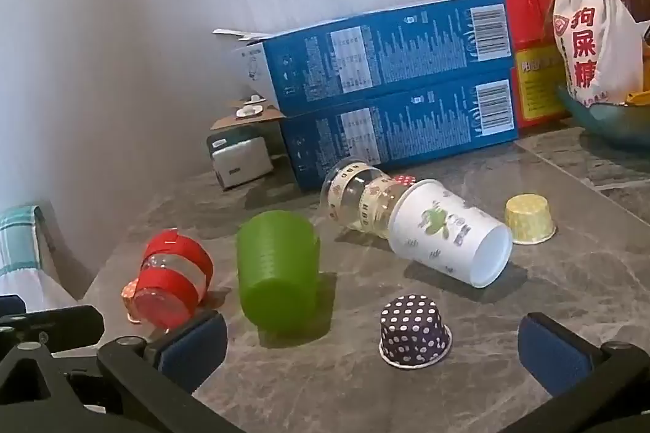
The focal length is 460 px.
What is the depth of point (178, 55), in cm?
71.5
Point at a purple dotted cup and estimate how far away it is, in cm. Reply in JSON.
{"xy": [414, 332], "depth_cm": 27.7}
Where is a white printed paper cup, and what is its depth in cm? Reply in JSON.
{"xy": [450, 233], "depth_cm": 31.7}
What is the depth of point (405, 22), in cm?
51.8
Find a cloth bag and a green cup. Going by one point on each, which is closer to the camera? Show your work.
Cloth bag: at (599, 42), depth ~ 44.3 cm
Green cup: at (276, 273), depth ~ 31.9 cm
Compare the depths: 31.9 < 44.3
Closer to the camera: green cup
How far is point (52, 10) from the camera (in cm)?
62.5
